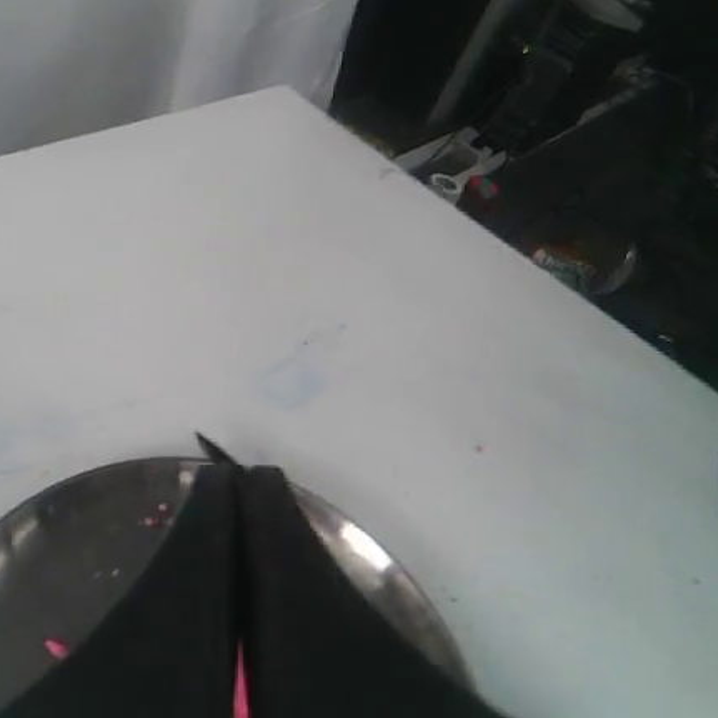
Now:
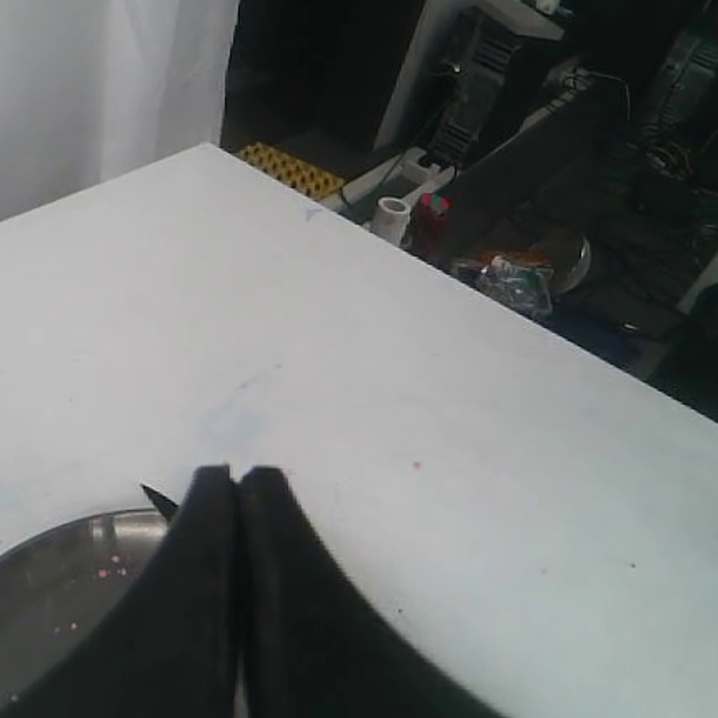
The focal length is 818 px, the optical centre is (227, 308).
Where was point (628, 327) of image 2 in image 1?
[663, 337]
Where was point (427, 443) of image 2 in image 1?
[493, 430]
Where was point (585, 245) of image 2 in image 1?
[631, 249]
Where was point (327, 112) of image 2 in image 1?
[383, 79]
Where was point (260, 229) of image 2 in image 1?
[331, 183]
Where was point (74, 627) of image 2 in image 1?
[115, 573]
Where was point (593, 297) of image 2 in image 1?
[632, 303]
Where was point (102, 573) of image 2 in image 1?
[148, 521]
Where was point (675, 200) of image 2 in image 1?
out of view
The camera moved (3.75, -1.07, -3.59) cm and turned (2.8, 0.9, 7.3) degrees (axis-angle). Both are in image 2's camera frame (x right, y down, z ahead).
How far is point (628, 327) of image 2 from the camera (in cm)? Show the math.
In image 1: (663, 337)
Lens distortion: small
Without the rotation = (663, 337) rotated by (-2.8, -0.9, -7.3) degrees = (650, 322)
Shift in x = 650 - 628 = 22 px
Pixels from centre = 650 - 227 = 423 px
Depth = (focal length · move right - pixels from centre · move ahead) / shift = (818 · 3.75 - 423 · (-3.59)) / 22 = (3067.5 - (-1518.57)) / 22 = 4586.07 / 22 = 208.5 cm
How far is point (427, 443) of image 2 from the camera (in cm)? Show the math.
In image 1: (493, 430)
Lens distortion: small
Without the rotation = (493, 430) rotated by (-2.8, -0.9, -7.3) degrees = (497, 436)
Shift in x = 497 - 427 = 70 px
Pixels from centre = 497 - 227 = 270 px
Depth = (focal length · move right - pixels from centre · move ahead) / shift = (818 · 3.75 - 270 · (-3.59)) / 70 = (3067.5 - (-969.3)) / 70 = 4036.8 / 70 = 57.7 cm
